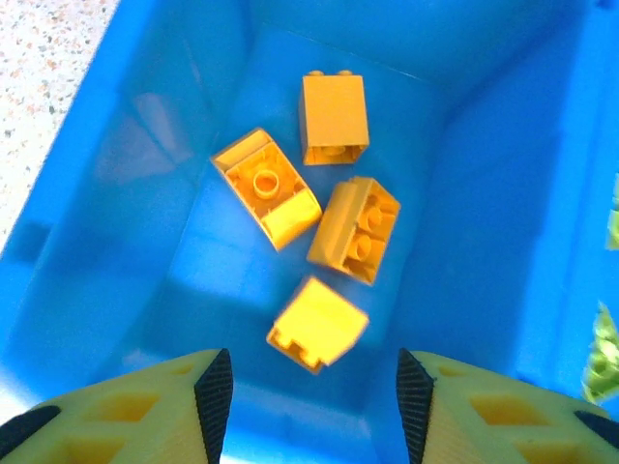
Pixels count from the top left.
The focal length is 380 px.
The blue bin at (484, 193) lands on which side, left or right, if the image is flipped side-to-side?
Left.
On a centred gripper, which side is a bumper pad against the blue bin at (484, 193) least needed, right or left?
Left.
